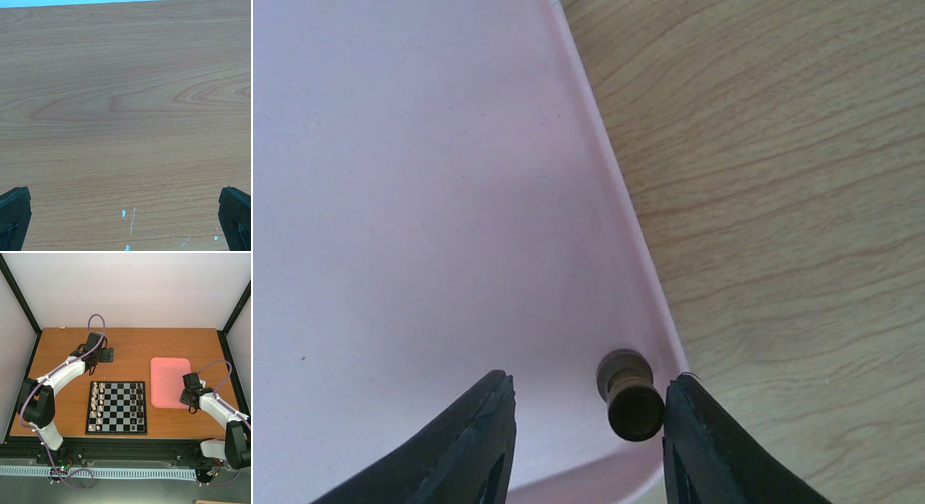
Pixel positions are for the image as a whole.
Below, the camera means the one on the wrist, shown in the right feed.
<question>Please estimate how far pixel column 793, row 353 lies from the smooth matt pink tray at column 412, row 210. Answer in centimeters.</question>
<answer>12.7cm.</answer>
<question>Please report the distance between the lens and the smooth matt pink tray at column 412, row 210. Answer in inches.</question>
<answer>4.9in.</answer>
